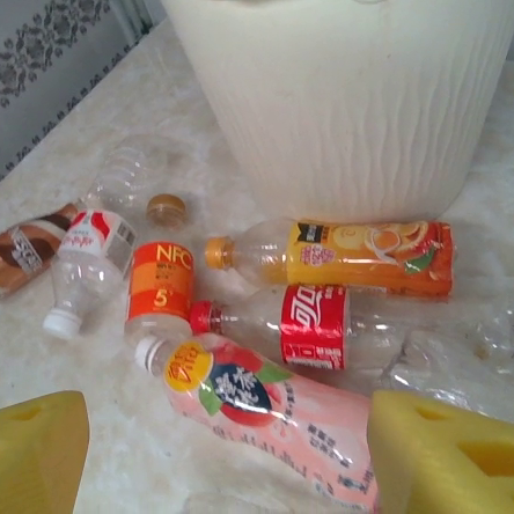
<question>How far must I translate sideways so my jaws align with the red-labelled bottle at pixel <318, 327>? Use centimeters. Round it. Answer in JSON. Use signs: + is right.</question>
<answer>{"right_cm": 7}</answer>
<question>left or right to line up w/ the brown-labelled bottle at pixel <12, 262>? Answer in JSON.</question>
<answer>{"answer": "left"}</answer>
<question>How far must I push the gripper forward so the fingertips line up with the brown-labelled bottle at pixel <12, 262>? Use centimeters. Round it. Answer in JSON.</question>
<answer>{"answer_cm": 34}</answer>
<question>Does the end effector need a leftward or rightward shift to align with the pink-labelled bottle at pixel <261, 404>? Answer in JSON.</question>
<answer>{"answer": "right"}</answer>
<question>Looking at the image, is the orange-labelled juice bottle at pixel <365, 254> situated on the gripper's left or right? Answer in JSON.</question>
<answer>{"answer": "right"}</answer>
<question>How far back from the lens is the orange-labelled juice bottle at pixel <365, 254>? Use centimeters. Round it. Answer in JSON.</question>
<answer>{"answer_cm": 35}</answer>
<question>So how far away from us is the red-labelled bottle at pixel <318, 327> in this picture? Use centimeters. Round it. Answer in JSON.</question>
<answer>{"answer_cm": 33}</answer>
